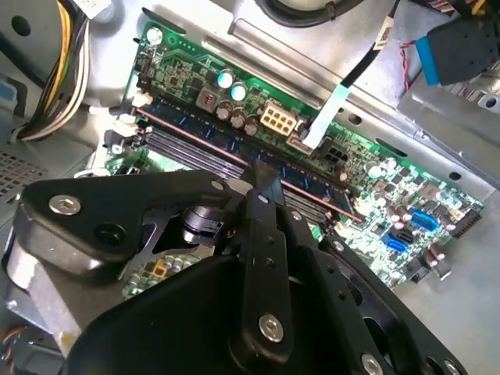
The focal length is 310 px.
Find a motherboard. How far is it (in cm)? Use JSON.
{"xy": [208, 115], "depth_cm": 18.1}
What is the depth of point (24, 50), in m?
0.177
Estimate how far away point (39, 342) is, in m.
0.229
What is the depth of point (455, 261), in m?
0.217
